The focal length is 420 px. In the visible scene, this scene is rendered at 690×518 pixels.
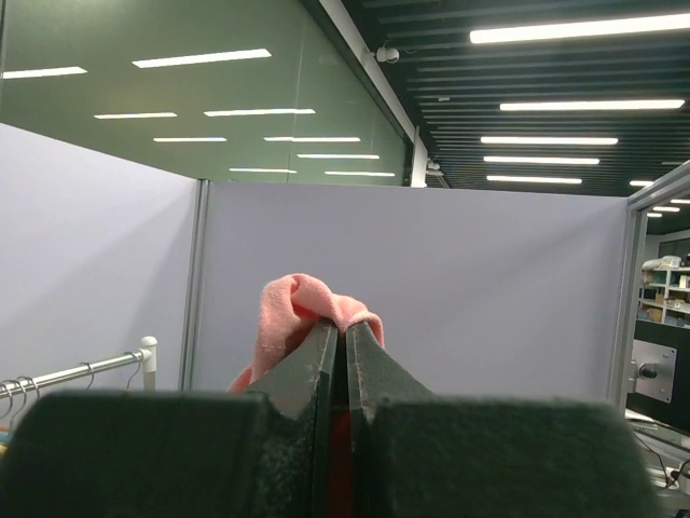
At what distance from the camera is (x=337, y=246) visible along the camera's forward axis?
1.034 m

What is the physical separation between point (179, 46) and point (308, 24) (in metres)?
1.138

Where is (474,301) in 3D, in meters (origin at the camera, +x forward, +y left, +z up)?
(0.926, -0.281, -0.081)

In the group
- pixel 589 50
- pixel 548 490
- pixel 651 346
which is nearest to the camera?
pixel 548 490

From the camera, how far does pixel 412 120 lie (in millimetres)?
4165

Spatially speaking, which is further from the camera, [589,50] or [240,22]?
[589,50]

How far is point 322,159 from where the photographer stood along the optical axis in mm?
2834

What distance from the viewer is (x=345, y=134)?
3156 millimetres

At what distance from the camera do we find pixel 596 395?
84.4 cm

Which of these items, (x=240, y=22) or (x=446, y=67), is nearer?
(x=240, y=22)

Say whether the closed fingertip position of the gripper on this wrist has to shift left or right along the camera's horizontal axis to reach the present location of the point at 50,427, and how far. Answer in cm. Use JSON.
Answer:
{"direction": "left", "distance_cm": 2.0}

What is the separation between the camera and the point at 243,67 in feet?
6.617

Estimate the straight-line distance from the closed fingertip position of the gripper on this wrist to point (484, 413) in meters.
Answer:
0.117

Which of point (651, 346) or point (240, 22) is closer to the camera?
point (651, 346)

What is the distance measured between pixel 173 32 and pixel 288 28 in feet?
2.911

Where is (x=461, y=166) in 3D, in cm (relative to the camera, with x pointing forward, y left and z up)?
(494.8, -135.3, 116.3)

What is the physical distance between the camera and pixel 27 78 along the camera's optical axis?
46.56 inches

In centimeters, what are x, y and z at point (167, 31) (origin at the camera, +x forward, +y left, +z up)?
(159.8, 69.4, 89.9)

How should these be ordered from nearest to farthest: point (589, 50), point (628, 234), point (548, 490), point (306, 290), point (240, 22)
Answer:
point (548, 490), point (306, 290), point (628, 234), point (240, 22), point (589, 50)

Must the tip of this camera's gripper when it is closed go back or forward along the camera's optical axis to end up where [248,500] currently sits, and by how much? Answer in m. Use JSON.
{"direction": "back", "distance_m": 0.116}

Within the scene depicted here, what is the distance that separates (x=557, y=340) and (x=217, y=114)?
168.5 centimetres

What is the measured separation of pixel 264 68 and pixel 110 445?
2.409 meters

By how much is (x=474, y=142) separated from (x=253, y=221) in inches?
150.92

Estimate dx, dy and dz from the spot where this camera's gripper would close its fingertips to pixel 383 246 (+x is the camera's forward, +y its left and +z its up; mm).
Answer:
(847, -88, 62)

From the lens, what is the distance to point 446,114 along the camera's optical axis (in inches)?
156.41

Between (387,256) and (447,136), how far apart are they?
12.349 ft

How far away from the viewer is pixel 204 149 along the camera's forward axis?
72.91 inches
